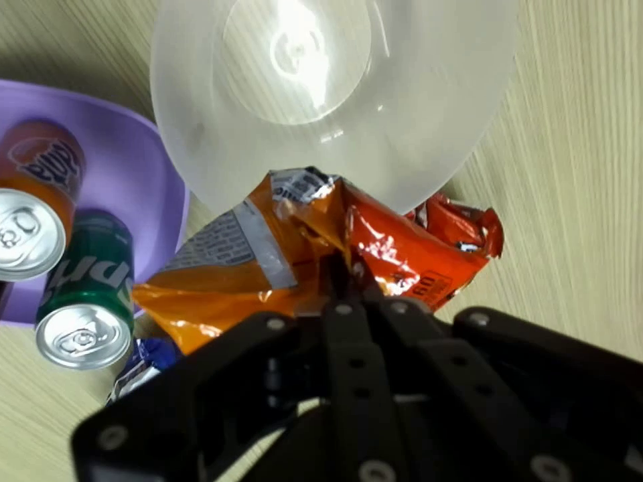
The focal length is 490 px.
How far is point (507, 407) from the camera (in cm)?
8.6
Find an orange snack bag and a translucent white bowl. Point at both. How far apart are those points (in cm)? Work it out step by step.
Orange snack bag: at (242, 270), depth ≈ 15.9 cm
Translucent white bowl: at (344, 86), depth ≈ 34.8 cm
Difference across the image ≈ 13.7 cm
Depth difference = 34.8 − 15.9 = 18.9 cm
Distance = √(difference across the image² + depth difference²) = √(13.7² + 18.9²) = 23.3 cm
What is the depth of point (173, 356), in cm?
40.1
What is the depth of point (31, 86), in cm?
29.5
